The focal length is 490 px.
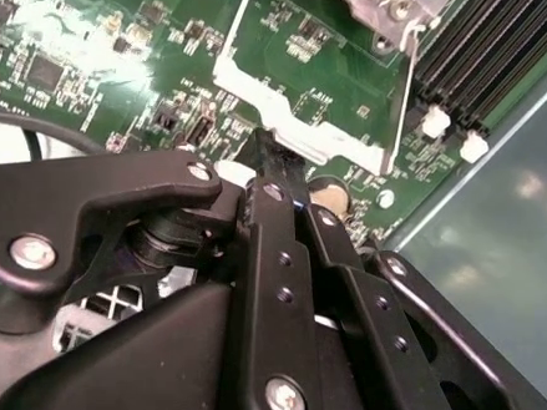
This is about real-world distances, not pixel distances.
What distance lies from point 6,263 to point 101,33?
12.7 cm

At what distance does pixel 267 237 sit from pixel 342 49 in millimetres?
106

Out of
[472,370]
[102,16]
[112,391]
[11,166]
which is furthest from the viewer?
[102,16]

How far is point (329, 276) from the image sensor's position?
10.8cm

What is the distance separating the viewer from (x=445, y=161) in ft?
0.704

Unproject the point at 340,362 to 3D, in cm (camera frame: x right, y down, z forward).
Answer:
(1.2, 2.8, 8.9)

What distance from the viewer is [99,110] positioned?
0.183 meters

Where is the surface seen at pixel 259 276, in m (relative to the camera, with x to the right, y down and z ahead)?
(-0.003, 0.012, 0.087)

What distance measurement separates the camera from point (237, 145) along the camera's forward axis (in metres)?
0.199

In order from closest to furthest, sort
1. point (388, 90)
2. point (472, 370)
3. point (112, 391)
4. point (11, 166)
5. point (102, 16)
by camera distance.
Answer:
1. point (112, 391)
2. point (11, 166)
3. point (472, 370)
4. point (102, 16)
5. point (388, 90)

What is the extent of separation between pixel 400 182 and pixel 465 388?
0.124 m

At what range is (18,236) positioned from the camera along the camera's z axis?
0.224 feet

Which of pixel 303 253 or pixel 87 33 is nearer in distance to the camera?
pixel 303 253

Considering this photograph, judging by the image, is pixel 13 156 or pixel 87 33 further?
pixel 13 156

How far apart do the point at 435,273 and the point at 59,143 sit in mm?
164

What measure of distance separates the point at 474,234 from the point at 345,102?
0.071 metres

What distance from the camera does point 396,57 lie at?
186mm

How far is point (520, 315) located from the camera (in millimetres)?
173

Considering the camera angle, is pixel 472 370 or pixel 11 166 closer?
pixel 11 166

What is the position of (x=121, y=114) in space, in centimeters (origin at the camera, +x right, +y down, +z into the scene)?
(-5.9, -3.5, 18.5)

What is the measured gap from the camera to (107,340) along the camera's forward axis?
67 millimetres

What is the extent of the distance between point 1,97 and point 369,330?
0.524 ft

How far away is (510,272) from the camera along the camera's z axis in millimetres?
178
